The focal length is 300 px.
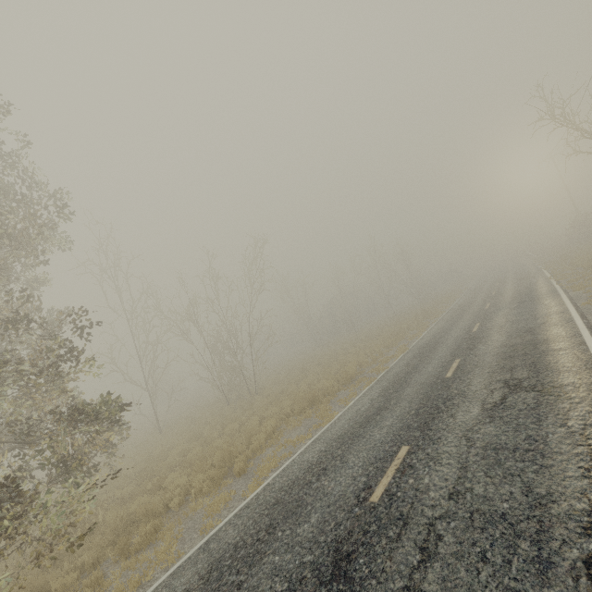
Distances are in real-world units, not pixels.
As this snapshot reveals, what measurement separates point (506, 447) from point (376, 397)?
563 cm

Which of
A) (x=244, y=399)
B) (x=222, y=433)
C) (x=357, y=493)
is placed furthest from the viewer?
(x=244, y=399)

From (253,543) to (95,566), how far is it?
17.3 ft

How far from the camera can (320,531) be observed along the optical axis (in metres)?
5.04

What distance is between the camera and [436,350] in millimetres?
13742

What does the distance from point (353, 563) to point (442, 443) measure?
3075mm

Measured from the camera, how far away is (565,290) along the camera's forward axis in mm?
15742

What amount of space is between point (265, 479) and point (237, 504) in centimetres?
99

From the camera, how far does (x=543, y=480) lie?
4297 millimetres

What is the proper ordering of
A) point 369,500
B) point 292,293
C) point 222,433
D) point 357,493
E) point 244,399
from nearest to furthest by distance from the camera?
point 369,500 < point 357,493 < point 222,433 < point 244,399 < point 292,293

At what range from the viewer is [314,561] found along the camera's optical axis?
175 inches

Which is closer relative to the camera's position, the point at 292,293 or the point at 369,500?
the point at 369,500

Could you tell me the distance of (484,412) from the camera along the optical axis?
264 inches

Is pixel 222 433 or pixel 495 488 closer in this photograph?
pixel 495 488

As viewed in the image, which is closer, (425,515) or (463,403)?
(425,515)

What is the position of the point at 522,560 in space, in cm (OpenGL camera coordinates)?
(256, -299, -335)

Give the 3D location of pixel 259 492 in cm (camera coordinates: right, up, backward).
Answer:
(-92, -496, -746)

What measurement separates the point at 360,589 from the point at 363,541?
749 millimetres

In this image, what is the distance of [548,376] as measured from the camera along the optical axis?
7.25m

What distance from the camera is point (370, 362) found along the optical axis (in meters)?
18.3

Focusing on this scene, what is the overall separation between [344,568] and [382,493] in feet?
5.02

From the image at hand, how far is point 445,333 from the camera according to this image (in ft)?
54.2

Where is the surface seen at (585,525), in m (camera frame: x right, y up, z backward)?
(3.39, -2.69, -3.46)
